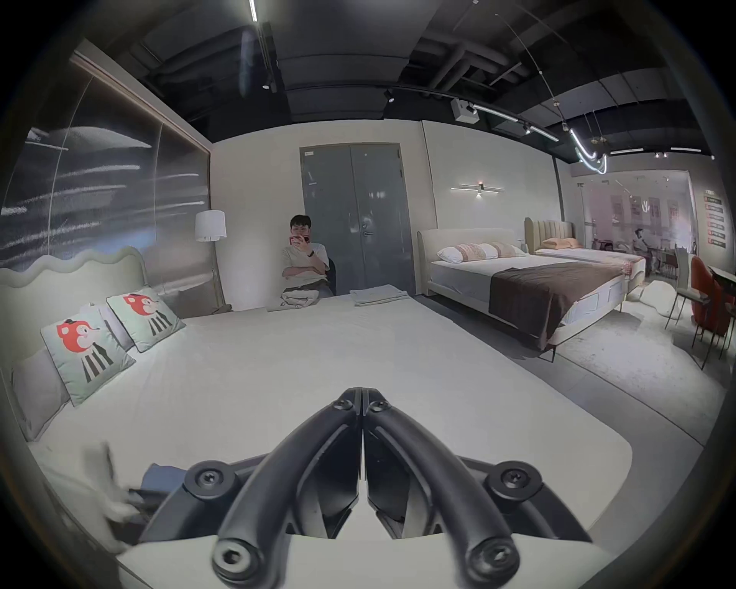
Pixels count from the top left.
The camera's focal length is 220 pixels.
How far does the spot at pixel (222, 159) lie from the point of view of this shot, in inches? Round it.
90
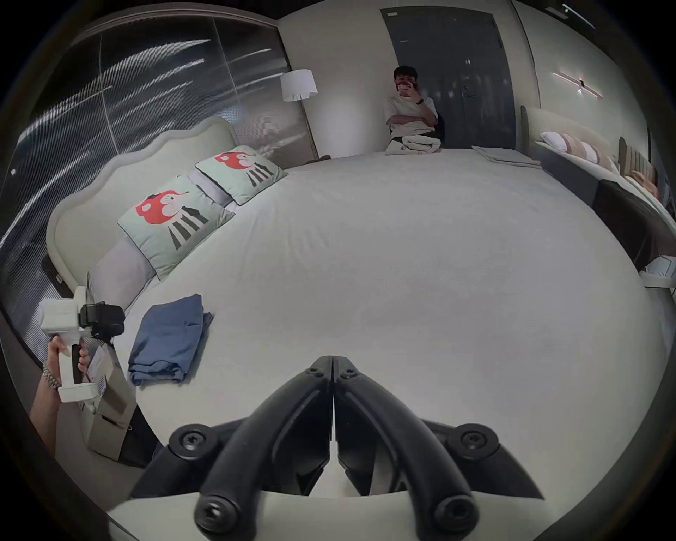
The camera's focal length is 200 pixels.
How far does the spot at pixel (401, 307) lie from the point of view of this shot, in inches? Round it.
10
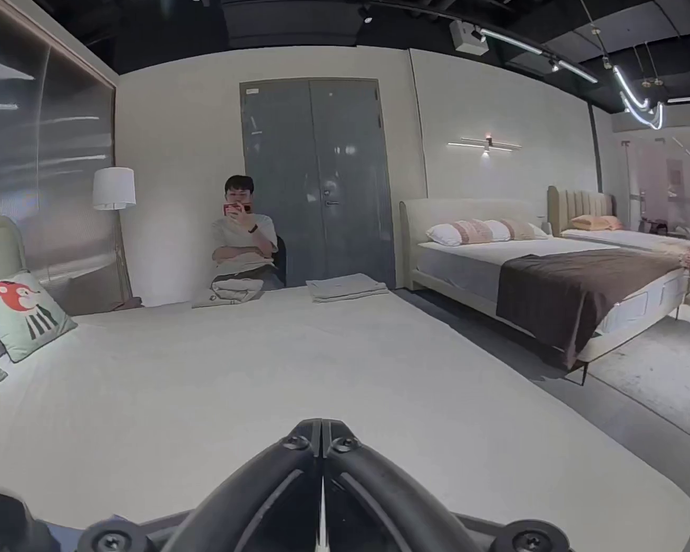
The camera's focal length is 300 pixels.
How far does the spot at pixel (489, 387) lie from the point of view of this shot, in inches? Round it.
19
